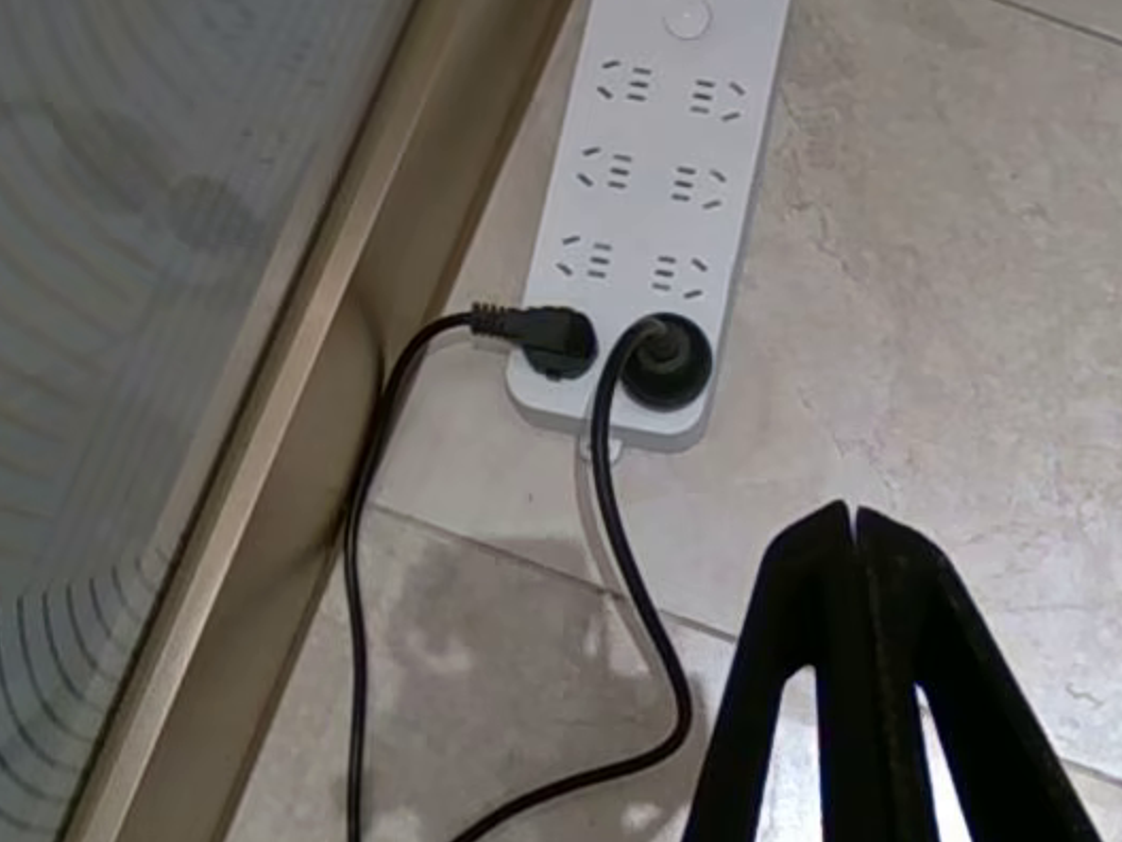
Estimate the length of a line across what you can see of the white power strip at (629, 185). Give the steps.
Actual span ≈ 8.8 cm
Opposite edges: (553, 169), (748, 212)
Apparent span = √((748 − 553)² + (212 − 169)²) = 200 px
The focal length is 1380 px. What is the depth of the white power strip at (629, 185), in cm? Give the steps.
Depth = focal length × actual span / apparent span = 1380 × 8.8 / 200 = 60.7 cm
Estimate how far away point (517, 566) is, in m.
0.612
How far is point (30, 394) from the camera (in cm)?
38.1
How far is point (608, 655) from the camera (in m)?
0.609
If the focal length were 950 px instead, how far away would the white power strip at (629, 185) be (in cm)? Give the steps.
Depth = focal length × actual span / apparent span = 950 × 8.8 / 200 = 41.8 cm
